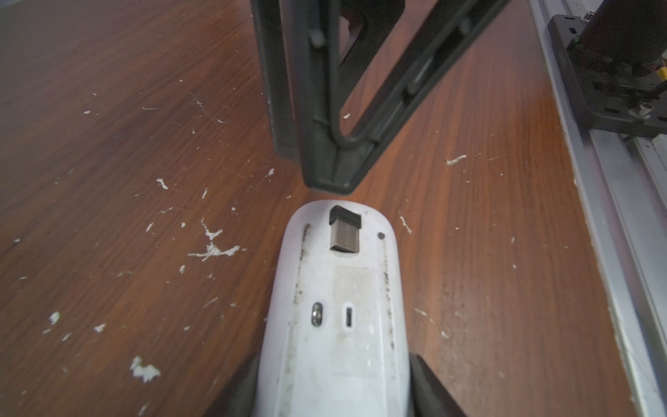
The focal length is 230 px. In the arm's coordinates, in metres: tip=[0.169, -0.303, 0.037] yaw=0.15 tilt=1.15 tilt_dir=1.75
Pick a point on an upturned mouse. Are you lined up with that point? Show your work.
Upturned mouse: at (336, 325)
Where the gripper would land if lowered vertically: (334, 356)
Error right in the image ≈ 0.002 m
Error up in the image ≈ 0.007 m
Image right, in the arm's axes = (cos(yaw), sin(yaw)) = (cos(0.15), sin(0.15)) = (0.989, 0.149)
Image up, in the arm's axes = (-sin(yaw), cos(yaw)) = (-0.149, 0.989)
Move = error right × image right + error up × image up = 0.002 × (0.989, 0.149) + 0.007 × (-0.149, 0.989) = (0.001, 0.007) m
Goal = tip + move = (0.169, -0.303) + (0.001, 0.007) = (0.170, -0.296) m
Distance to move = √(0.001² + 0.007²) = 0.007 m
Lined up (within 0.02 m)? 0.007 < 0.02, so yes
